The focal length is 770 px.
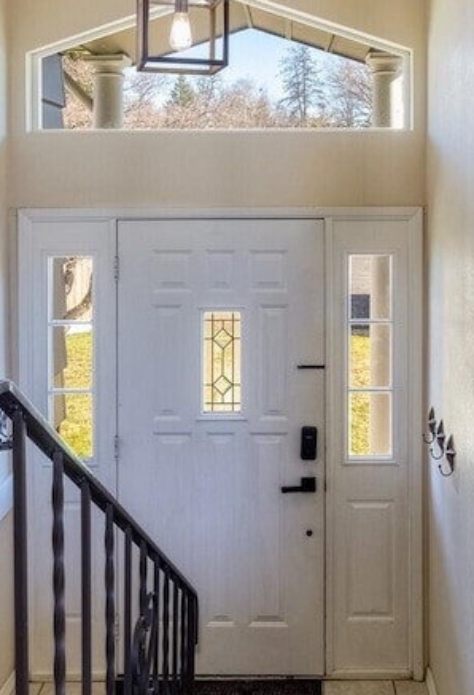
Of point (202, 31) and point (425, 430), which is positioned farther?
point (425, 430)

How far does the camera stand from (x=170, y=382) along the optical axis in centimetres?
377

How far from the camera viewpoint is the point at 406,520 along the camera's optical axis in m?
3.80

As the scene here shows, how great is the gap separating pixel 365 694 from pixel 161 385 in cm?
168

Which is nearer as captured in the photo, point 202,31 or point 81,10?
point 202,31

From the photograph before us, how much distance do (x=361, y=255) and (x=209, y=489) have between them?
1327 millimetres

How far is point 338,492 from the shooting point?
12.5 feet

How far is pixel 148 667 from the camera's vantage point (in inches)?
109

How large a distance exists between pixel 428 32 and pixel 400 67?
238 mm

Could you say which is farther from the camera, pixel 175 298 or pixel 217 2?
pixel 175 298

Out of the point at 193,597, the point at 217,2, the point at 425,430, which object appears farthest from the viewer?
the point at 425,430

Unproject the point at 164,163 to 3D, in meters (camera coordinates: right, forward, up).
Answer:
(-0.34, 3.60, 0.88)

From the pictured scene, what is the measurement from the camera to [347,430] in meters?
3.78

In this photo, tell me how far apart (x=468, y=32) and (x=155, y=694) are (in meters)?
2.46

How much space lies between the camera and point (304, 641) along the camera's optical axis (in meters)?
3.92

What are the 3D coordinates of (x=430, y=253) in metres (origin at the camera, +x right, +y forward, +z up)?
(0.89, 3.49, 0.44)

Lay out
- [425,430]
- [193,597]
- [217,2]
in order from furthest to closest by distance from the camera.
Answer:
[425,430]
[193,597]
[217,2]

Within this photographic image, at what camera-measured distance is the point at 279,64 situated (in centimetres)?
358

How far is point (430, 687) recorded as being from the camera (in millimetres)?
3786

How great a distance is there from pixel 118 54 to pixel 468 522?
2578 mm

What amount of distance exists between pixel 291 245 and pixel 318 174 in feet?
1.19

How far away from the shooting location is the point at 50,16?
3.49 meters

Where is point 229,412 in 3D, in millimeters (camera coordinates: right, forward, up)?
(-29, 3790, -289)
